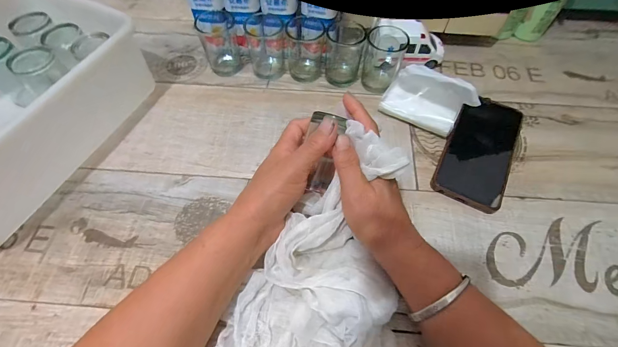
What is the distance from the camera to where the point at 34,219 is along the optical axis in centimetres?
33.2

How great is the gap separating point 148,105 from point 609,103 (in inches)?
24.77

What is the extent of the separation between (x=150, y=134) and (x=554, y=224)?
49.4 cm

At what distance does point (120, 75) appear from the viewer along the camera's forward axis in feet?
1.20

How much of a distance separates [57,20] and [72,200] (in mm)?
243

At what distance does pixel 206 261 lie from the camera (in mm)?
244

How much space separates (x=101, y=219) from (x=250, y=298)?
196 millimetres

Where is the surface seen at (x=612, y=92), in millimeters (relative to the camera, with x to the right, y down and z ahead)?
(431, -115, 431)

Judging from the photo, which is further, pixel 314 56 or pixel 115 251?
pixel 314 56

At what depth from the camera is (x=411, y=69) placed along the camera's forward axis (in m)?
0.38

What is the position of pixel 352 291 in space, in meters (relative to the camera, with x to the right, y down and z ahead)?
(0.037, 0.101, 0.259)

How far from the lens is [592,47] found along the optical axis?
1.524ft

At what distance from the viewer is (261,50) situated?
0.45 meters

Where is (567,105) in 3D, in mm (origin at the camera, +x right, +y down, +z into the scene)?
(353, -93, 414)

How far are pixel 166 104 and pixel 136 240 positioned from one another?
0.19 meters

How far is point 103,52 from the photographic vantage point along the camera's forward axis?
0.33m

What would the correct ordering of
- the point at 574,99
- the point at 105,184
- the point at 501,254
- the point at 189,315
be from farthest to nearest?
1. the point at 574,99
2. the point at 105,184
3. the point at 501,254
4. the point at 189,315

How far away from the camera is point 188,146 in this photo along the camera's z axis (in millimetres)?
381

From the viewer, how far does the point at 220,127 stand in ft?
1.31

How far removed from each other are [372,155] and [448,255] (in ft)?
0.50

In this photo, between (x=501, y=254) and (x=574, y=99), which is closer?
(x=501, y=254)

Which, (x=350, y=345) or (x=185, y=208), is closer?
(x=350, y=345)

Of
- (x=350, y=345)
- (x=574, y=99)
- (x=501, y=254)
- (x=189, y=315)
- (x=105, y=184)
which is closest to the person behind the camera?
(x=189, y=315)
